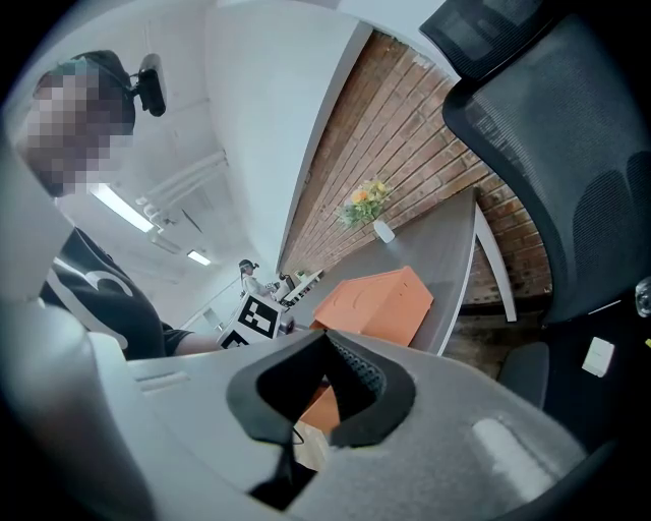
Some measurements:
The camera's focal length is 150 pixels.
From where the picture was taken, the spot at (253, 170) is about 132.6 centimeters away.
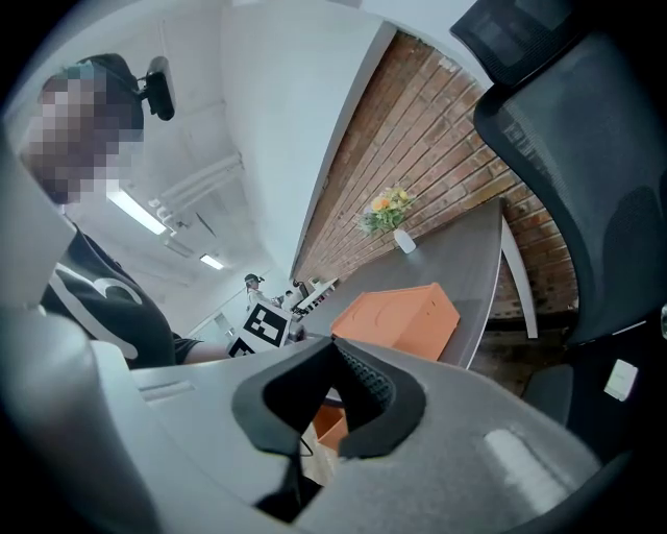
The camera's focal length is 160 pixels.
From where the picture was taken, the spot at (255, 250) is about 451.9 centimeters away.
